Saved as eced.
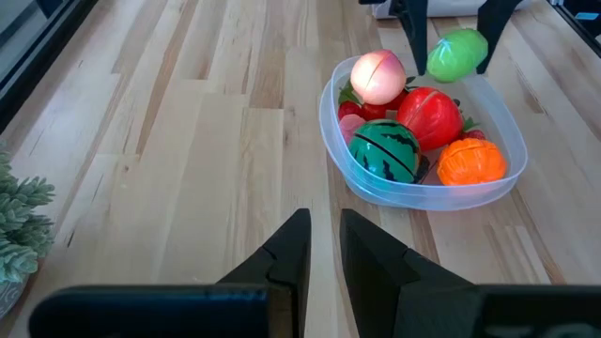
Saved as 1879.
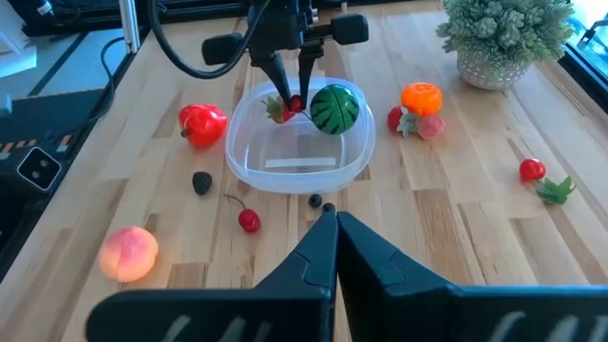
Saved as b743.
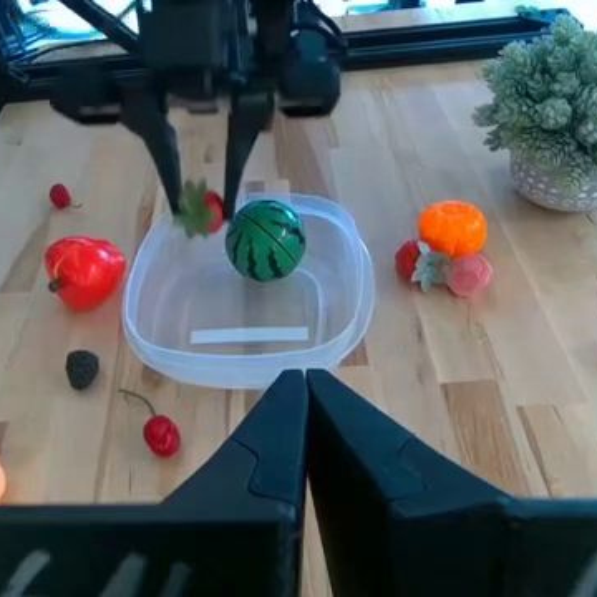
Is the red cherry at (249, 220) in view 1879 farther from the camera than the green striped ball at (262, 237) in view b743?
No
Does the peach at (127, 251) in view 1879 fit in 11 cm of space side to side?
Yes
